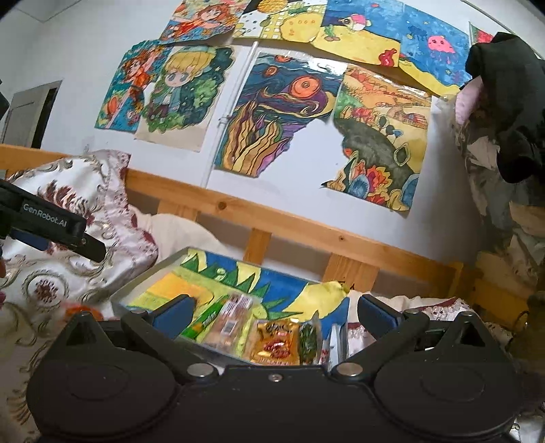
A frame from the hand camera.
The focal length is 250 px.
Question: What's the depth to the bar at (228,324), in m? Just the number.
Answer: 0.341

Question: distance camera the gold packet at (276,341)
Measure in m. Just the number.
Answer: 0.324

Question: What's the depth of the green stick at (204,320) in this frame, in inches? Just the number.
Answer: 14.1

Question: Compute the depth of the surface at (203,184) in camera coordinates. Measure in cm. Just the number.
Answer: 66.2

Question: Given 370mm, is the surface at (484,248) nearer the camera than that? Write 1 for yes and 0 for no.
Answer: 0

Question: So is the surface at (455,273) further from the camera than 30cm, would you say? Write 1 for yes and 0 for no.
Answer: 1

